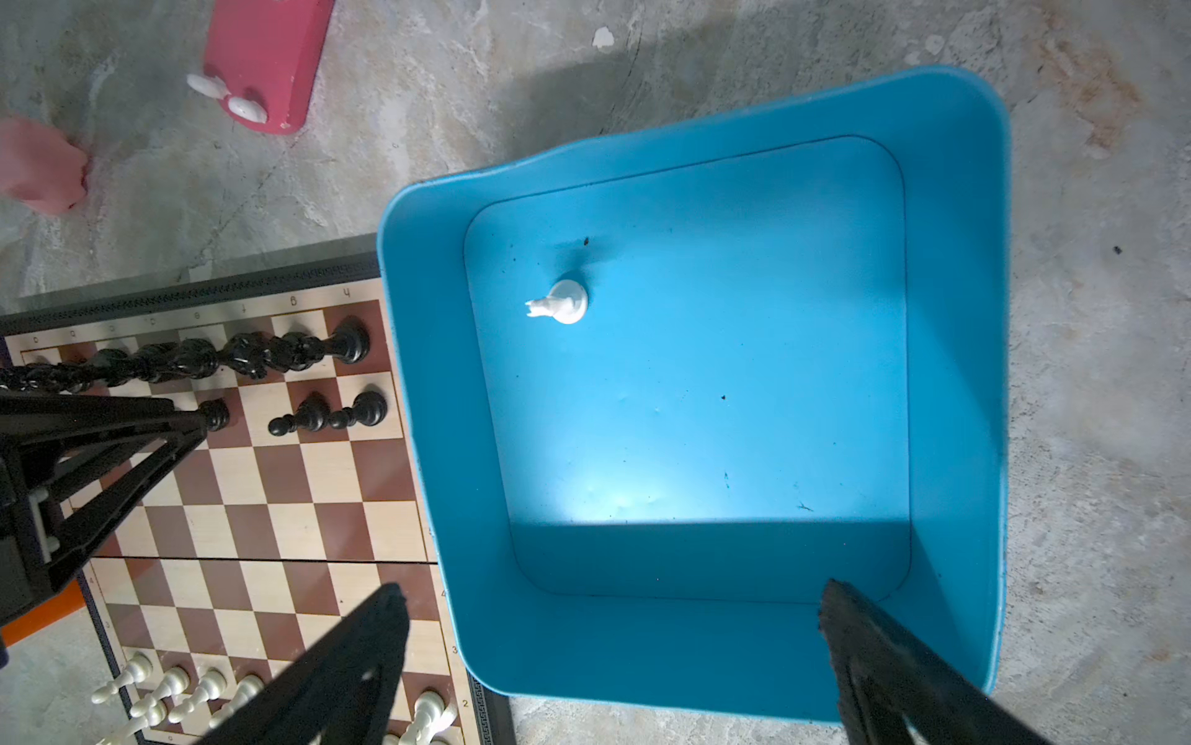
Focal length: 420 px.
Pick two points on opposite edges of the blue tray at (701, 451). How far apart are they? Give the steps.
True size ≈ 18.6 cm
Edge pixels: (421, 482), (1006, 370)
Apparent size = √((1006 − 421)² + (482 − 370)²) = 596 px
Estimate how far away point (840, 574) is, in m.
0.186
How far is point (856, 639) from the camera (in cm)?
8.1
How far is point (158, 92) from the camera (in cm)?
21.7
